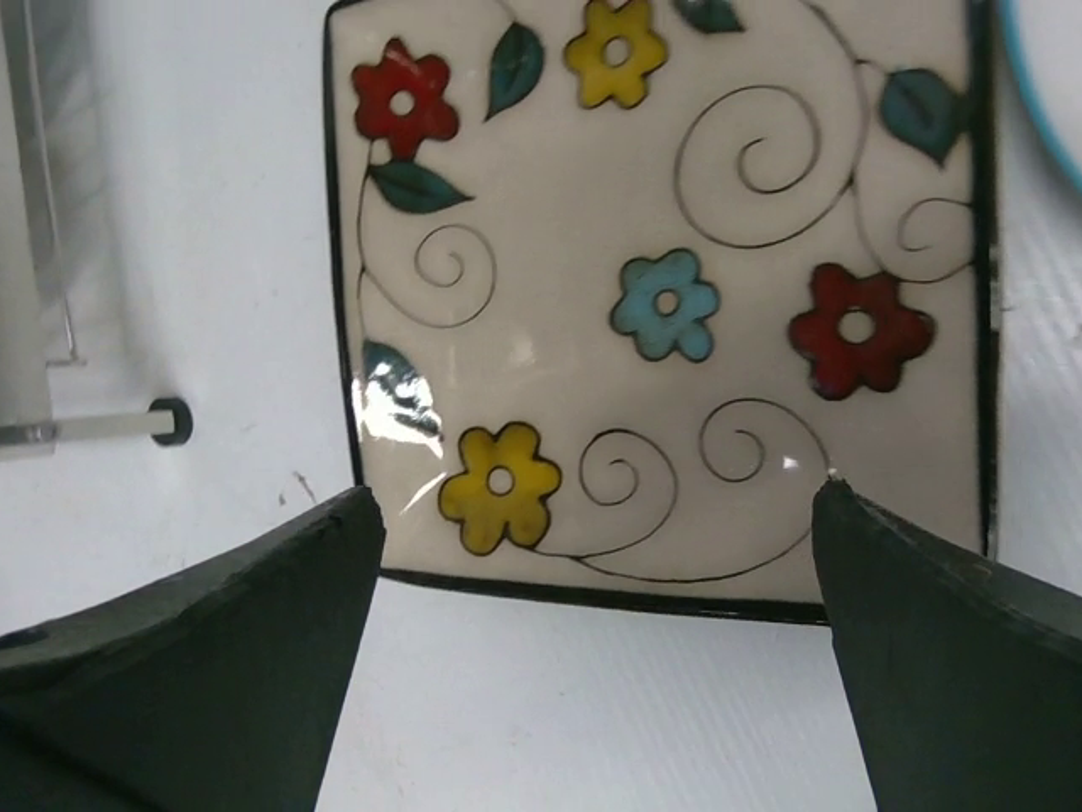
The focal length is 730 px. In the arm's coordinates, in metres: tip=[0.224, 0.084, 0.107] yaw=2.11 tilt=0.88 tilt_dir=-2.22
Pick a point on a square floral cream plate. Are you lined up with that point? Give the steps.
Square floral cream plate: at (661, 186)
Going straight down, the gripper lands at: (710, 450)
Offset right in the picture ≈ -0.016 m
Offset up in the picture ≈ 0.081 m
Picture right, in the arm's axes = (cos(yaw), sin(yaw)) = (cos(2.11), sin(2.11)) = (-0.513, 0.858)
Picture up, in the arm's axes = (-sin(yaw), cos(yaw)) = (-0.858, -0.513)
Move = offset right · picture right + offset up · picture up = -0.016 · (-0.513, 0.858) + 0.081 · (-0.858, -0.513) = (-0.061, -0.055) m
Target = tip + move = (0.224, 0.084) + (-0.061, -0.055) = (0.163, 0.029) m
Length of the move = √((-0.061)² + (-0.055)²) = 0.082 m
Lined up (within 0.02 m)? 0.082 ≥ 0.02, so no
